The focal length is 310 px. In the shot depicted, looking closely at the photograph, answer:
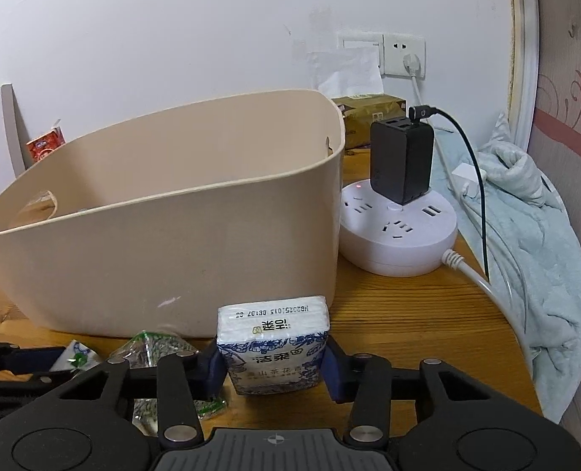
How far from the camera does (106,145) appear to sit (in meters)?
0.31

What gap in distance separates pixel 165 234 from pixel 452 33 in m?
0.68

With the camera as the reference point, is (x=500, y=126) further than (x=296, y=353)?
Yes

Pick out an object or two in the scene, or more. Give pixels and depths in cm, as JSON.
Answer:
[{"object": "black charger block", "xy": [402, 158], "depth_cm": 24.1}, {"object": "pale blue cloth", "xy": [531, 235], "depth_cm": 38.7}, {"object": "round white power strip", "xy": [398, 238], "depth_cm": 23.2}]

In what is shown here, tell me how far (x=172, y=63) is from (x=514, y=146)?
0.68 m

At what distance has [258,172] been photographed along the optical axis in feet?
1.08

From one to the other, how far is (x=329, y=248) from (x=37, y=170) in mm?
315

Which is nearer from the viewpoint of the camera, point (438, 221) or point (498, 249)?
point (438, 221)

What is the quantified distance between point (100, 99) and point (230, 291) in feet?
2.20

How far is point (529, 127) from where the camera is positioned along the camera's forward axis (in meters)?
0.53

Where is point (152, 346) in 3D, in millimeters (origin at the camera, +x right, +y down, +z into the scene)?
(-85, 66, 171)

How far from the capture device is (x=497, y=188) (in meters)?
0.47

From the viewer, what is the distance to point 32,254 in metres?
0.14

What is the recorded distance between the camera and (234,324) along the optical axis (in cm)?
11.3

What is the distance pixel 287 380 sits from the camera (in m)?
0.13

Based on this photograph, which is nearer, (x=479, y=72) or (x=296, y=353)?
(x=296, y=353)

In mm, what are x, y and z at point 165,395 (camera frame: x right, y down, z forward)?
(-32, 40, 67)

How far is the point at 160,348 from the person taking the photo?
0.559 ft
